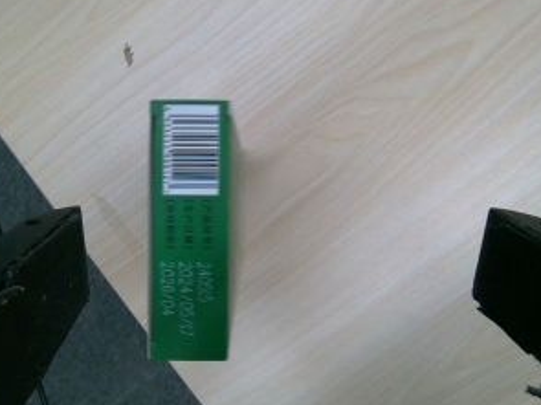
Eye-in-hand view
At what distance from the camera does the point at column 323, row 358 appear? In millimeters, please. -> 281 millimeters
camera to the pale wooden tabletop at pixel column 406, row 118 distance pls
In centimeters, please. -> 27.7 centimeters
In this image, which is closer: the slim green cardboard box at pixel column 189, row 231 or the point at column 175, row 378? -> The slim green cardboard box at pixel column 189, row 231
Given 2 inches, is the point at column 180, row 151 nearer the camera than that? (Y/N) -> N
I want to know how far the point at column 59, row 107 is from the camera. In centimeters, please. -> 27.9 centimeters
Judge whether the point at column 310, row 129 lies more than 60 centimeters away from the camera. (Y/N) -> N
